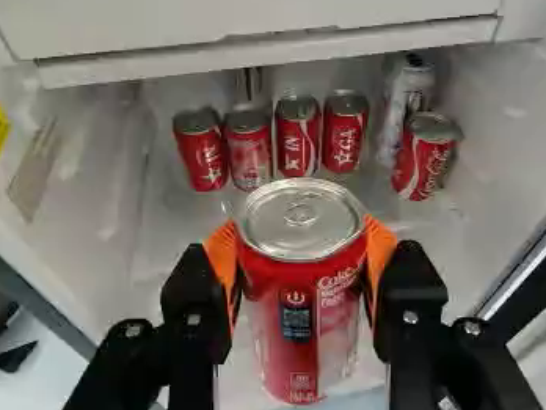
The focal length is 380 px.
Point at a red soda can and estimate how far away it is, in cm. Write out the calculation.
Location: (432, 135)
Endpoints: (408, 198), (439, 115)
Apparent size = √((439 − 408)² + (198 − 115)²) = 89 px
Physical size ≈ 10.6 cm
Depth = focal length × physical size ÷ apparent size = 380 × 10.6 ÷ 89 = 45.3 cm
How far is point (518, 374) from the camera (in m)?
0.107
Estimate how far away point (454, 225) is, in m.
0.486
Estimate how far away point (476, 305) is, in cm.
47.7
